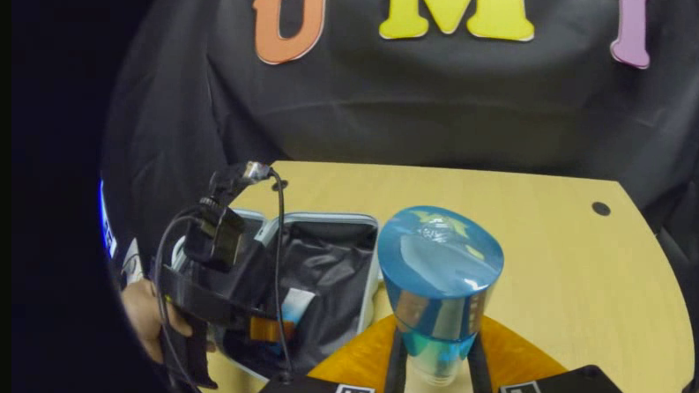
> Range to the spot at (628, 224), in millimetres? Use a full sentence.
The spot at (628, 224) is at a depth of 362 millimetres.
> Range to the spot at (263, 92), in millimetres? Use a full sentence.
The spot at (263, 92) is at a depth of 844 millimetres.
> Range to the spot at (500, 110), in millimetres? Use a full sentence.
The spot at (500, 110) is at a depth of 539 millimetres.
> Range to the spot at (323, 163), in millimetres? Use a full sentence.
The spot at (323, 163) is at a depth of 819 millimetres.
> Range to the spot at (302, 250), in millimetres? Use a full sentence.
The spot at (302, 250) is at a depth of 498 millimetres.
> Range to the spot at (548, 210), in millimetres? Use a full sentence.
The spot at (548, 210) is at a depth of 468 millimetres.
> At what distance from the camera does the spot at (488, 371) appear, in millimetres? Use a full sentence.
The distance from the camera to the spot at (488, 371) is 78 millimetres.
